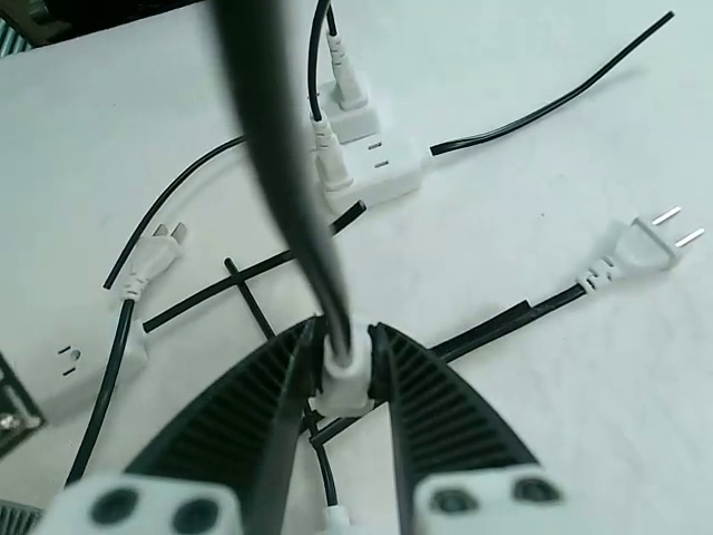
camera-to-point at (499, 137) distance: 0.26 m
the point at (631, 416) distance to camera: 0.19 m
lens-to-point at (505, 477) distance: 0.08 m
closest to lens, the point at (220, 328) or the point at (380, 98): the point at (220, 328)
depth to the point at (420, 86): 0.28 m
